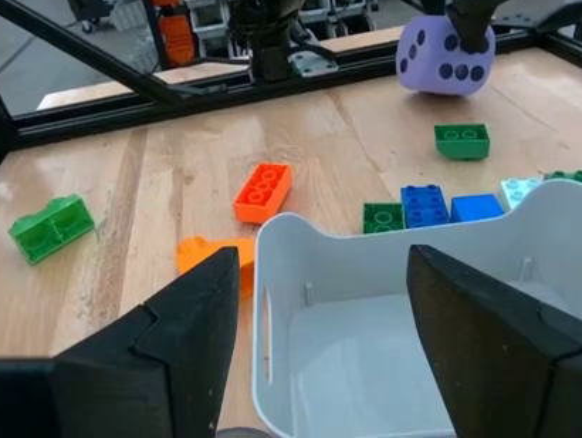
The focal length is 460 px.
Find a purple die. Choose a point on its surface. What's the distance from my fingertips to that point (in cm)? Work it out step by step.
Where the fingertips would meet: pixel (322, 262), depth ≈ 10.9 cm
Purple die: pixel (437, 68), depth ≈ 48.6 cm
Ahead = object depth - fingertip depth = 48.6 - 10.9 = 37.7 cm
Right of the fingertips ≈ 16.0 cm
Down from the fingertips ≈ -14.1 cm
Total distance = √(ahead² + right² + down²) = √(37.7² + 16.0² + (-14.1)²) = 43.3 cm
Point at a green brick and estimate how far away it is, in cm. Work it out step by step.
Position in the image: (46, 231)
Opposite edges: (42, 211), (63, 246)
Span in pixels = √((63 - 42)² + (246 - 211)²) = 41 px
Actual span ≈ 3.6 cm
Depth = focal length · actual span / span in pixels = 460 · 3.6 / 41 = 40.4 cm
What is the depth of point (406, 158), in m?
0.45
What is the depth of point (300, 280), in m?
0.30
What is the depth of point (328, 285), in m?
0.30
